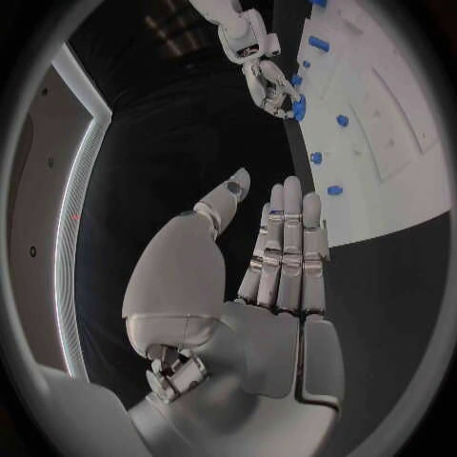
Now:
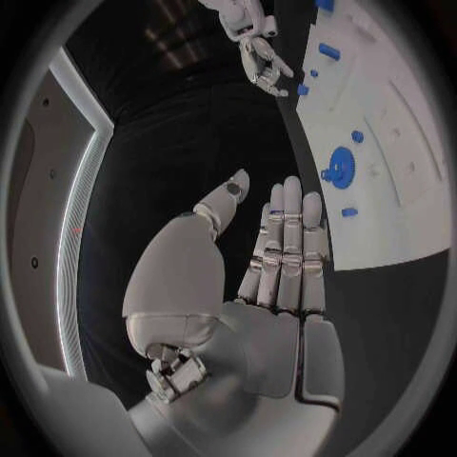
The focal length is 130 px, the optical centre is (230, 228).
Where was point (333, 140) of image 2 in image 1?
[322, 125]
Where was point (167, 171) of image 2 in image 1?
[165, 157]
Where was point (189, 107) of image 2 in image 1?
[188, 94]
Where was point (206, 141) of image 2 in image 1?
[204, 128]
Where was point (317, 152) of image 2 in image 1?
[308, 138]
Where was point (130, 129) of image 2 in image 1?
[129, 115]
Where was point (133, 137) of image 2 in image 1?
[132, 124]
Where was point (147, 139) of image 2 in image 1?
[145, 125]
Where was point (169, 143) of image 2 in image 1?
[168, 129]
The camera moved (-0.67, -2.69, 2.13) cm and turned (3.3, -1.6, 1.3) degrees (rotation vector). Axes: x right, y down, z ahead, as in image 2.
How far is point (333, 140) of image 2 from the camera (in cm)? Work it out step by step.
Match in image 1: (322, 125)
Lens distortion: too large to triangulate
Estimated depth ≈ 18.8 cm
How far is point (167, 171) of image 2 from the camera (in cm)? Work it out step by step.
Match in image 1: (165, 157)
Lens distortion: too large to triangulate
Estimated depth ≈ 73.5 cm
